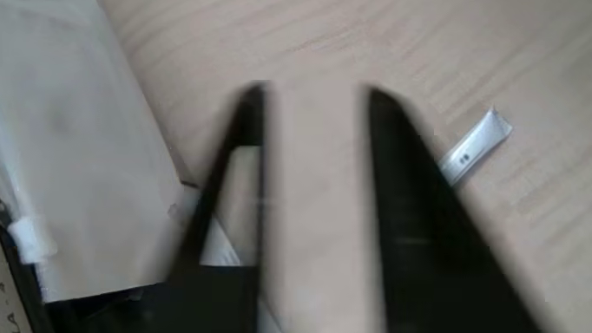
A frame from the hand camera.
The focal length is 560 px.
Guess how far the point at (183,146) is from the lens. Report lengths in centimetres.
30.5 centimetres.
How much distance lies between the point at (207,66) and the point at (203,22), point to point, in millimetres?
31 millimetres.
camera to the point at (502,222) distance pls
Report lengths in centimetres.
26.9 centimetres.
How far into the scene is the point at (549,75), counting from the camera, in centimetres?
28.0 centimetres.
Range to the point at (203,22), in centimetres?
32.6 centimetres.
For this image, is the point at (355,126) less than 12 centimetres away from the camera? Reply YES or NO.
NO.
